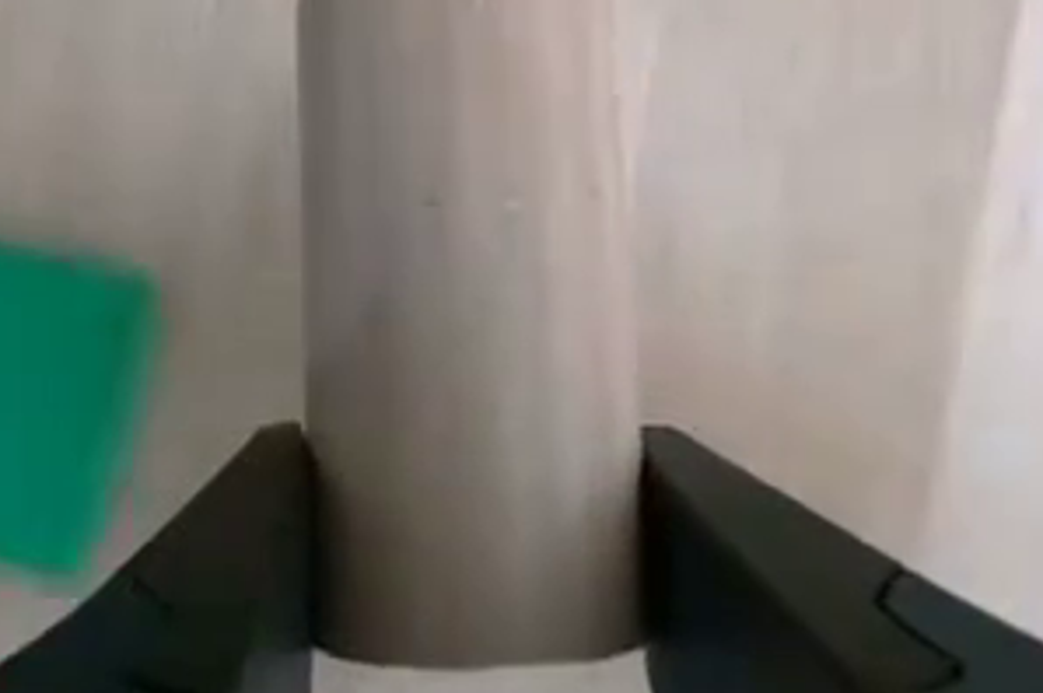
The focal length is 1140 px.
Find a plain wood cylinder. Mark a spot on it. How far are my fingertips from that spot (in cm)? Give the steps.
Where the fingertips would meet: at (469, 474), depth ~ 10.9 cm
Plain wood cylinder: at (470, 379), depth ~ 9.0 cm
Forward = object depth - fingertip depth = 9.0 - 10.9 = -1.9 cm
Right of the fingertips ~ -0.2 cm
Down from the fingertips ~ -1.1 cm
Distance = sqrt(forward**2 + right**2 + down**2) = sqrt((-1.9)**2 + (-0.2)**2 + (-1.1)**2) = 2.2 cm
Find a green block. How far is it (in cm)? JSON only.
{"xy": [12, 330], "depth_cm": 12.7}
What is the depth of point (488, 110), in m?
0.094
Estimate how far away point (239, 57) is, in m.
0.149
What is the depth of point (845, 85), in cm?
15.2
